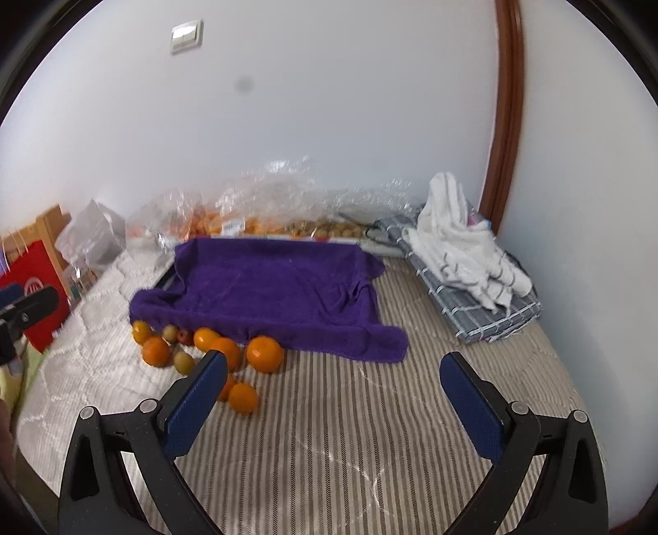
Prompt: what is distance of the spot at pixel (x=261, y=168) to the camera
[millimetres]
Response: 495

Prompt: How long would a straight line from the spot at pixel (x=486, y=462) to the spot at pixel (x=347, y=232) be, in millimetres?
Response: 468

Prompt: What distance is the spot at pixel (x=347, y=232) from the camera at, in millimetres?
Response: 520

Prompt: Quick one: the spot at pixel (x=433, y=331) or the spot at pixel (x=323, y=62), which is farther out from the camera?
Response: spot at pixel (x=323, y=62)

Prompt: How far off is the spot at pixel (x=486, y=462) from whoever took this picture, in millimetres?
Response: 176

